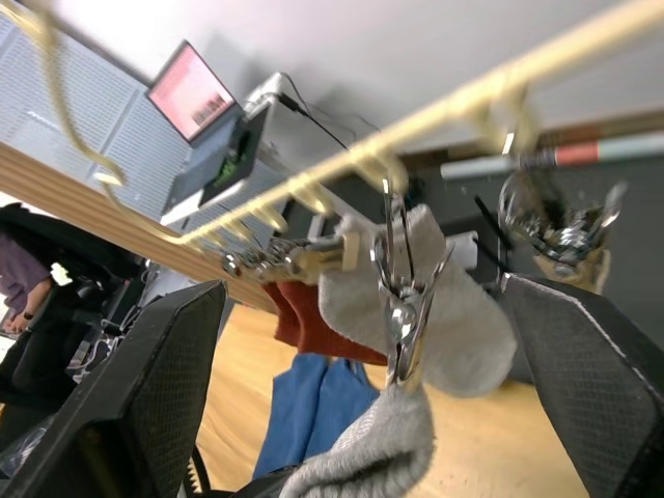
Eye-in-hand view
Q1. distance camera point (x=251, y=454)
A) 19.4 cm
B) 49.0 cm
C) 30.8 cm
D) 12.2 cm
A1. B) 49.0 cm

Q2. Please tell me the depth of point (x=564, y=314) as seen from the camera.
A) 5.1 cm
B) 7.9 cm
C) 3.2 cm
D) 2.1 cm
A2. B) 7.9 cm

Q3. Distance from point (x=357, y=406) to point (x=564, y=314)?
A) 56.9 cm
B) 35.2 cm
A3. B) 35.2 cm

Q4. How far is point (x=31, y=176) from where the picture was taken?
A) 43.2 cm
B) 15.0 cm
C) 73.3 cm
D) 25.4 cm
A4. A) 43.2 cm

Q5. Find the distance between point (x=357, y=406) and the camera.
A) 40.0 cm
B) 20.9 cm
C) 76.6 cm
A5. A) 40.0 cm

